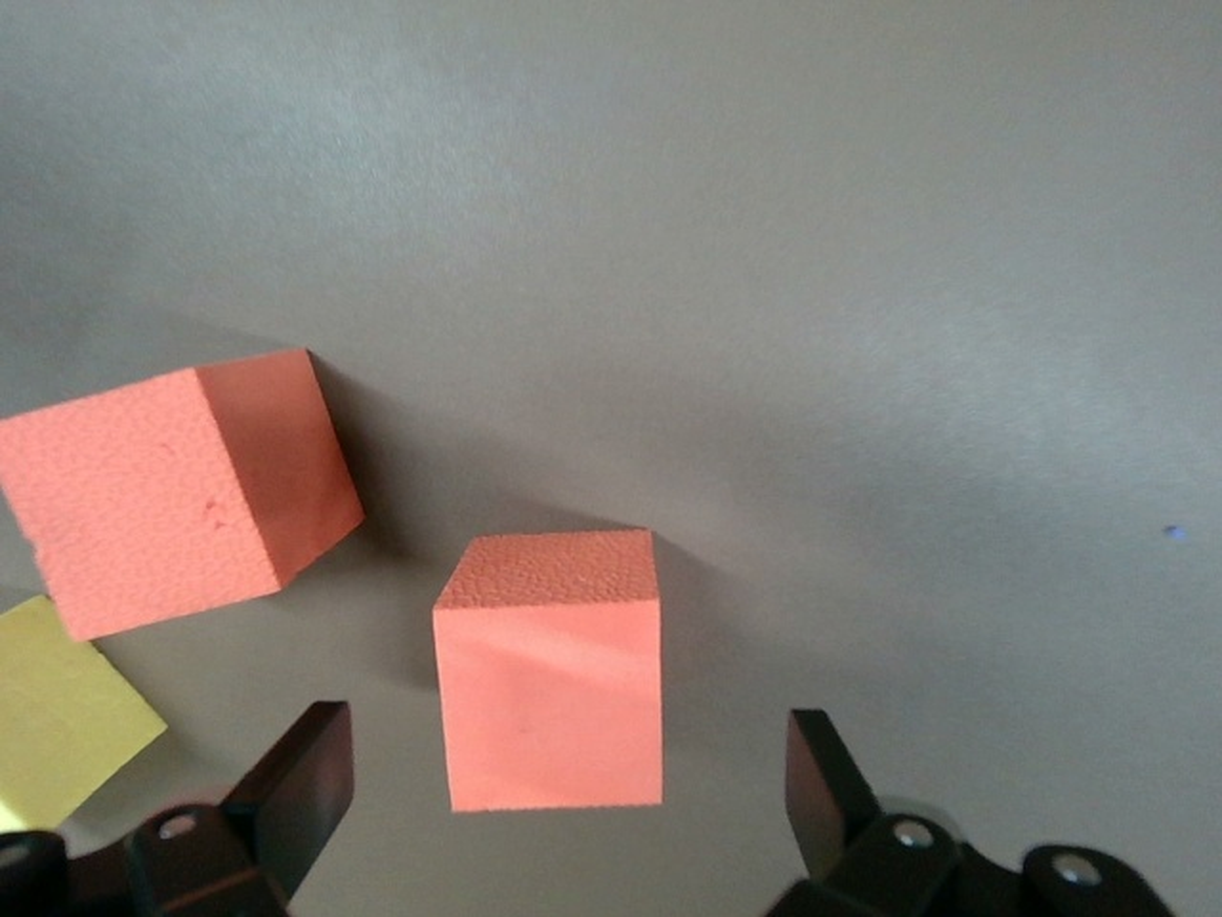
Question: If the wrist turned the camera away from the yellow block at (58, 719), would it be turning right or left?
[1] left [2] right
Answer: [2]

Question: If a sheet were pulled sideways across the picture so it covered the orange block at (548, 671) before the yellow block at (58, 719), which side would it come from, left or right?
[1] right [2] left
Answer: [1]

